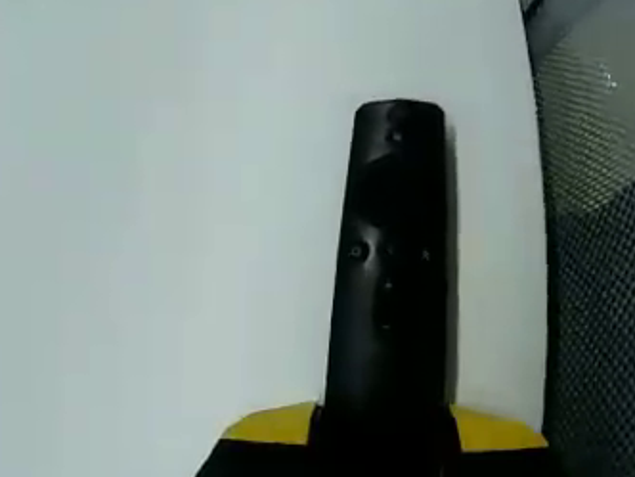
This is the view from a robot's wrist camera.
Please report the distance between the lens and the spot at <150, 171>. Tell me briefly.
The spot at <150, 171> sits 19 cm from the camera.

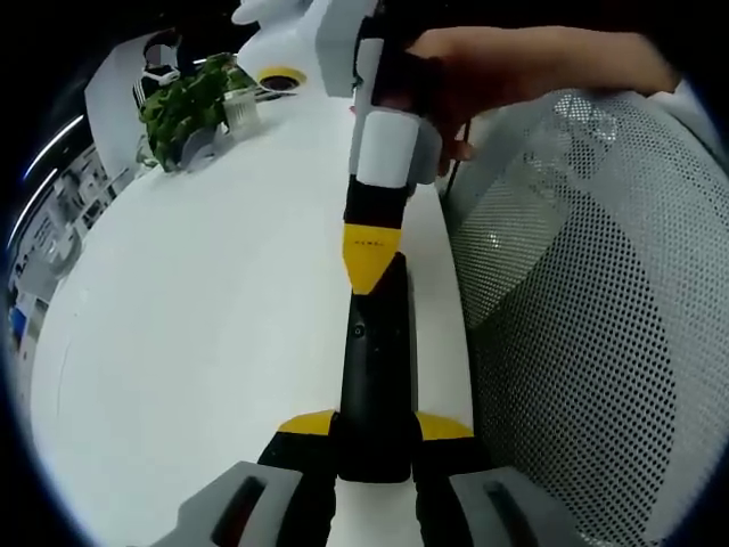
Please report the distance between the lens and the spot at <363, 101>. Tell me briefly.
The spot at <363, 101> sits 7 cm from the camera.

